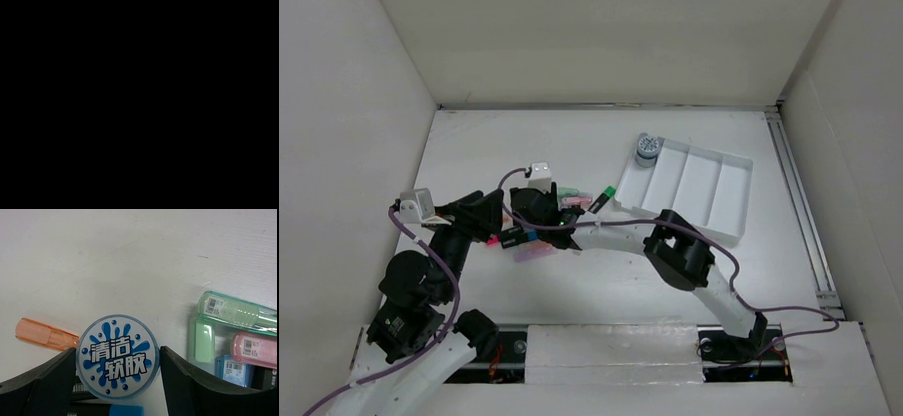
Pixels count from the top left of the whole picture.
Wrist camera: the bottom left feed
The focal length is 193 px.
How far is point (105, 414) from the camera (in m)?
0.188
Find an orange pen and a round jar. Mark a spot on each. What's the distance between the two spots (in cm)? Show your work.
Orange pen: pixel (47, 334), depth ≈ 22.3 cm
Round jar: pixel (117, 363), depth ≈ 13.0 cm
Offset across the image ≈ 8.7 cm
Depth offset = 22.3 - 13.0 = 9.3 cm
Straight-line distance = sqrt(offset across the image^2 + depth offset^2) = sqrt(8.7^2 + 9.3^2) = 12.7 cm
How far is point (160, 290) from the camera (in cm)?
21.6
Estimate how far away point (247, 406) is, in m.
0.045
